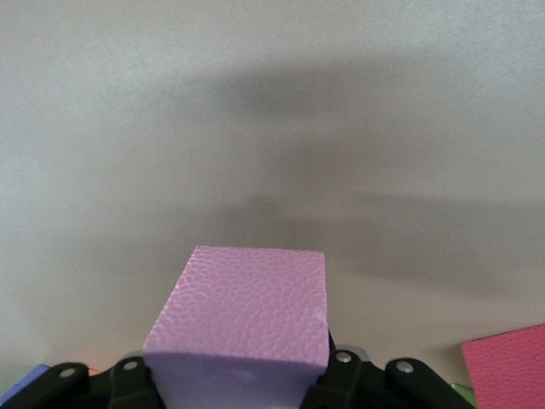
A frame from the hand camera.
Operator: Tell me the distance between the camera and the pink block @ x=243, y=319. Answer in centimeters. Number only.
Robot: 11.6
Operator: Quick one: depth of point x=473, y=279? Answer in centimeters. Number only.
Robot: 21.7
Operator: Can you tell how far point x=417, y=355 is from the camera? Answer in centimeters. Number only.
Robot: 25.5
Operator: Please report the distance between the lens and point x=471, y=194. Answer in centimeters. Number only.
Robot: 19.7
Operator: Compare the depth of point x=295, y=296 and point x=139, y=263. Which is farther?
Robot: point x=139, y=263
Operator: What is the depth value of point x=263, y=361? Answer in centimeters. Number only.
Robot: 10.2
